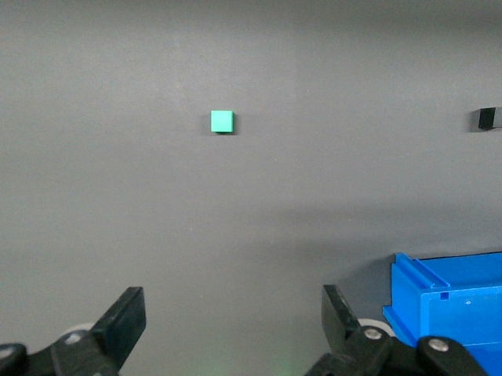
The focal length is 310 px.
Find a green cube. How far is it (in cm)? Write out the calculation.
Position in the image: (222, 119)
Edge pixels: (211, 121), (232, 121)
Size in pixels = 232 - 211 = 21 px
True size: about 3.7 cm
Distance = focal length * true size / size in pixels = 310 * 3.7 / 21 = 54.6 cm
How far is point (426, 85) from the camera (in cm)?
53.7
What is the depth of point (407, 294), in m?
0.530
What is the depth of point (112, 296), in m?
0.621
